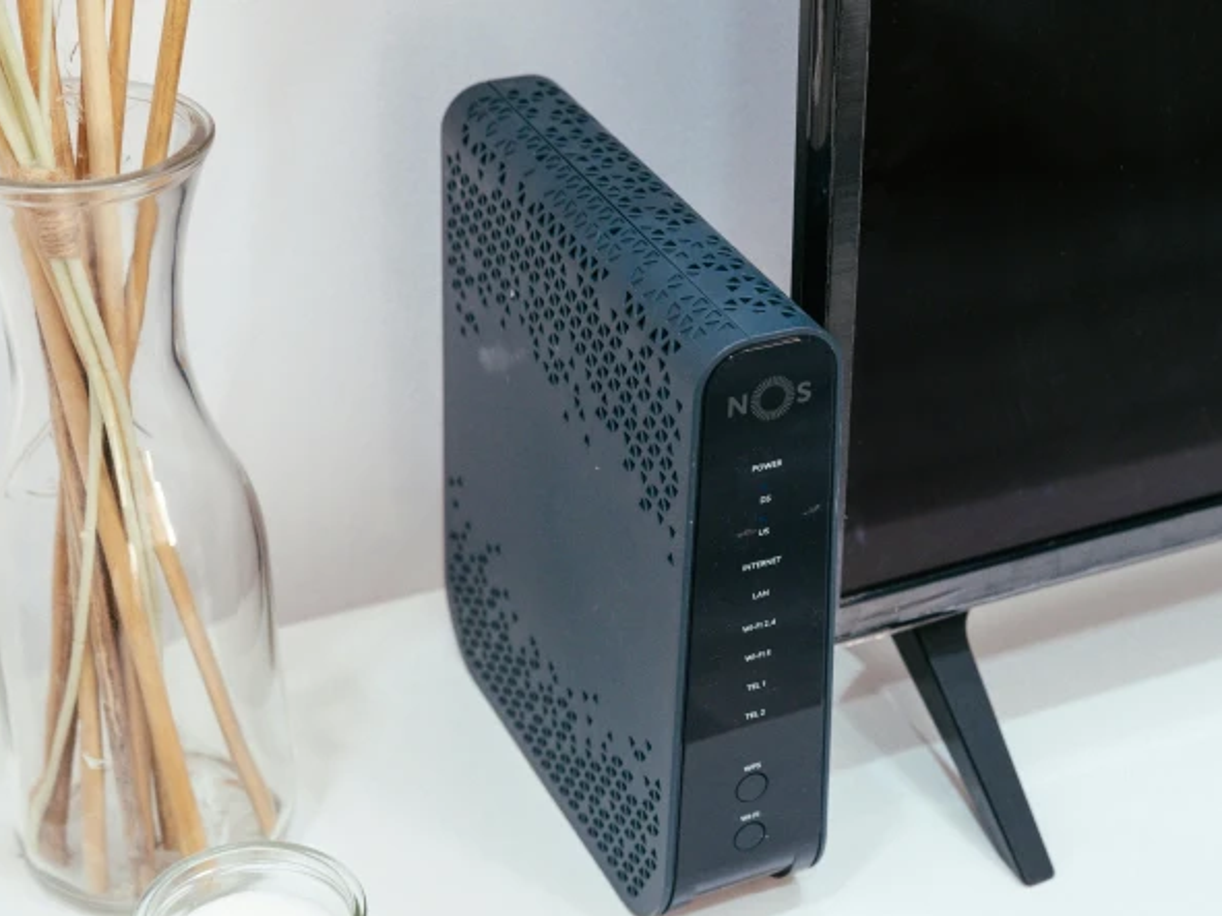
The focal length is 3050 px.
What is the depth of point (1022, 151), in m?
1.080
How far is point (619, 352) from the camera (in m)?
1.035
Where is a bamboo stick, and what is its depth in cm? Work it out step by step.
Pixel: (129, 598)
Endpoints: (29, 255), (195, 850)
Apparent span = sqrt((195 - 29)^2 + (850 - 255)^2) = 618 px
Physical span: about 21.8 cm
Distance from the camera = focal length * physical span / apparent span = 3050 * 21.8 / 618 = 107.6 cm
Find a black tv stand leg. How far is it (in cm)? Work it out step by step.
Pixel: (974, 741)
Endpoints: (925, 625), (1036, 883)
Apparent span = sqrt((1036 - 925)^2 + (883 - 625)^2) = 281 px
Physical span: about 10.8 cm
Distance from the camera = focal length * physical span / apparent span = 3050 * 10.8 / 281 = 117.2 cm
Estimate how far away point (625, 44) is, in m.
1.229
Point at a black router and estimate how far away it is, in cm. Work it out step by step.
Pixel: (637, 501)
Endpoints: (538, 79), (724, 886)
Apparent span = sqrt((724 - 538)^2 + (886 - 79)^2) = 828 px
Physical span: about 29.2 cm
Distance from the camera = focal length * physical span / apparent span = 3050 * 29.2 / 828 = 107.6 cm
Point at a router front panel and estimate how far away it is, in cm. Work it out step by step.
Pixel: (759, 619)
Endpoints: (739, 879), (780, 342)
Apparent span = sqrt((780 - 739)^2 + (879 - 342)^2) = 539 px
Physical span: about 18.5 cm
Distance from the camera = focal length * physical span / apparent span = 3050 * 18.5 / 539 = 104.7 cm
